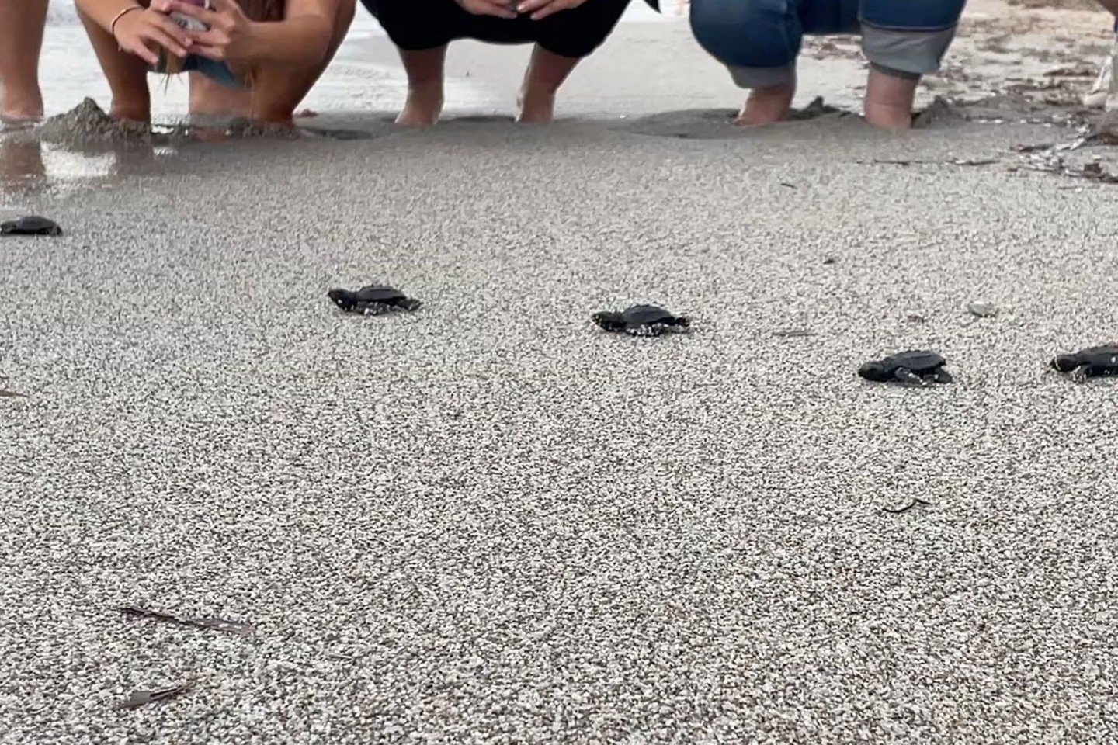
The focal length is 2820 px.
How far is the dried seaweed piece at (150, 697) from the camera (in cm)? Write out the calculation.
Edges: (116, 705), (192, 683)
Physical span ≈ 4.0 cm
Span in pixels = √((192 − 116)² + (705 − 683)²) = 79 px
Distance = focal length × physical span ÷ span in pixels = 2820 × 4.0 ÷ 79 = 142.8 cm
